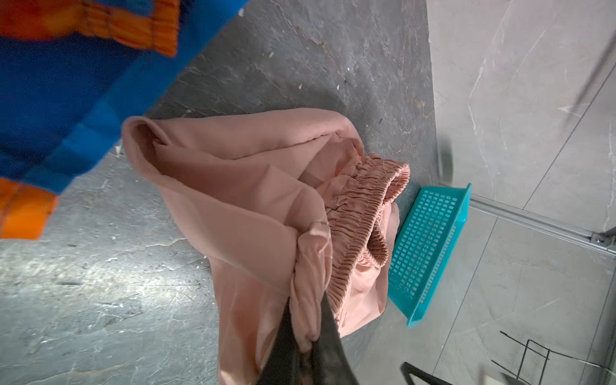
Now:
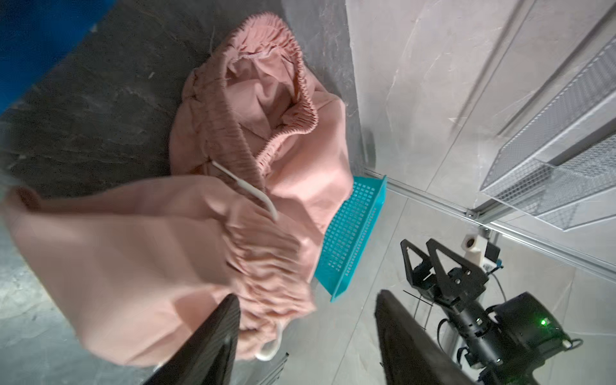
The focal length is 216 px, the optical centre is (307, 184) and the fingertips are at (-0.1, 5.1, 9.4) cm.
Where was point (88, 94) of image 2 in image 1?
[231, 66]
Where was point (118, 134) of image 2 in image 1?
[245, 103]
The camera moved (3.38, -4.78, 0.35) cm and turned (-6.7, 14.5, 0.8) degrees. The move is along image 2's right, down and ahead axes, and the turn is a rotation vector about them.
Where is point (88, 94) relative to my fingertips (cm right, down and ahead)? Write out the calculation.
In image 1: (231, 66)
Lens distortion: small
With the camera's turn undone = (231, 66) rotated by (6.7, -14.5, -0.8) degrees = (149, 12)
Parallax in y = 12 - 94 = -82 px
Pixels from centre = 12 - 184 = -172 px
Depth = (focal length * move down - pixels from centre * move ahead) / parallax = (216 * (-4.78) - (-172) * 0.35) / (-82) = (-1032.48 - (-60.2)) / (-82) = -972.28 / (-82) = 11.9 cm
Right of the camera ≈ -12.1 cm
Down from the camera ≈ -4.6 cm
From the fingertips = (right, down, depth) - fingertips = (-12.1, -4.6, 11.9) - (-0.1, 5.1, 9.4) = (-12.0, -9.7, 2.5) cm
If I closed now, would that point be between the fingertips? no
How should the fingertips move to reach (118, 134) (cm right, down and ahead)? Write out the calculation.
In image 1: (245, 103)
Lens distortion: small
With the camera's turn undone = (245, 103) rotated by (6.7, -14.5, -0.8) degrees = (172, 62)
Parallax in y = 62 - 134 = -72 px
Pixels from centre = 62 - 184 = -122 px
Depth = (focal length * move down - pixels from centre * move ahead) / parallax = (216 * (-4.78) - (-122) * 0.35) / (-72) = (-1032.48 - (-42.7)) / (-72) = -989.78 / (-72) = 13.7 cm
Right of the camera ≈ -12.1 cm
Down from the camera ≈ -3.0 cm
From the fingertips = (right, down, depth) - fingertips = (-12.1, -3.0, 13.7) - (-0.1, 5.1, 9.4) = (-12.0, -8.1, 4.3) cm
If I closed now, would that point be between the fingertips? no
